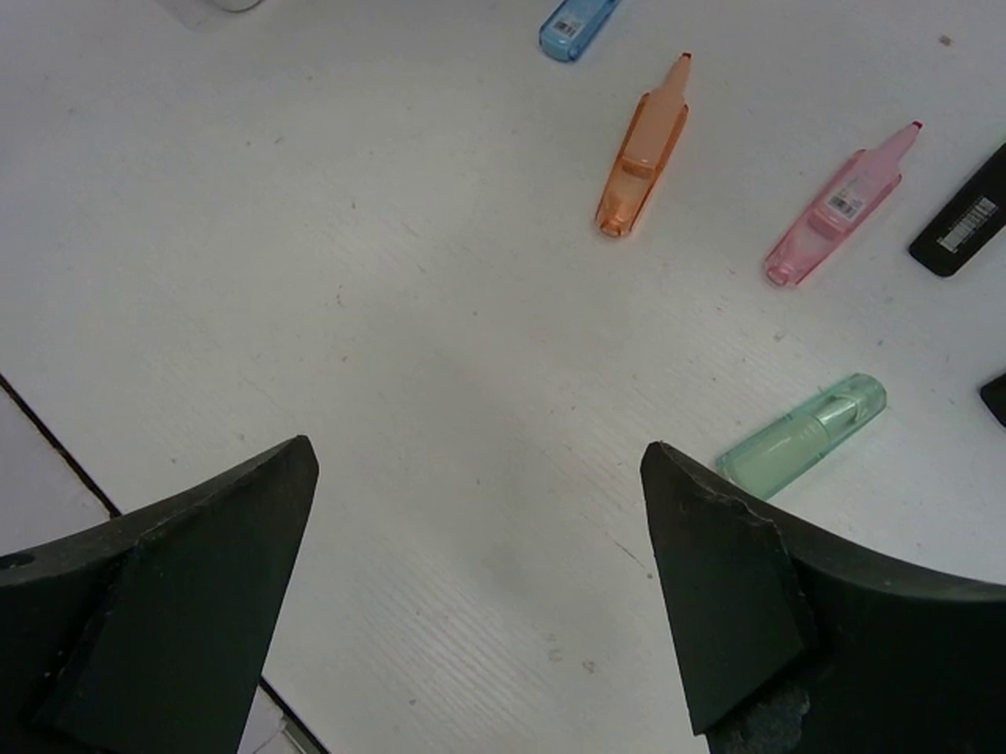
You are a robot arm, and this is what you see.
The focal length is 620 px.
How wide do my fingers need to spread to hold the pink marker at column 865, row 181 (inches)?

1.0 inches, roughly.

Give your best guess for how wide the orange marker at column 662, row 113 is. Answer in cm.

I'd put it at 2.5 centimeters.

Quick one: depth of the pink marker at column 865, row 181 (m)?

About 0.303 meters from the camera.

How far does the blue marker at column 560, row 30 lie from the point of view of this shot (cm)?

I'd estimate 34.2 centimeters.

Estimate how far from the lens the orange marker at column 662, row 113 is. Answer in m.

It's roughly 0.324 meters from the lens.

